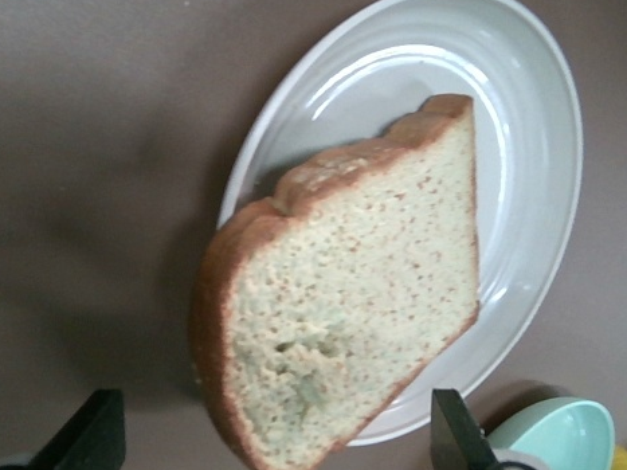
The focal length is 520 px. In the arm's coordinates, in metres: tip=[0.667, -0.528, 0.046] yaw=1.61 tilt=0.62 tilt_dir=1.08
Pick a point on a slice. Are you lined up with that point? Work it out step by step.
Slice: pixel (336, 285)
Where the gripper would land if it went straight down: (264, 381)
Error right in the picture ~ 0.031 m
Error up in the picture ~ 0.024 m
Picture right, in the arm's axes = (cos(yaw), sin(yaw)) = (cos(1.61), sin(1.61)) = (-0.039, 0.999)
Picture up, in the arm's axes = (-sin(yaw), cos(yaw)) = (-0.999, -0.039)
Move = error right * picture right + error up * picture up = 0.031 * (-0.039, 0.999) + 0.024 * (-0.999, -0.039) = (-0.025, 0.030) m
New position = tip + move = (0.667, -0.528) + (-0.025, 0.030) = (0.642, -0.498) m
Length of the move = sqrt((-0.025)**2 + 0.030**2) = 0.039 m
Lined up (within 0.02 m)? 0.039 >= 0.02, so no
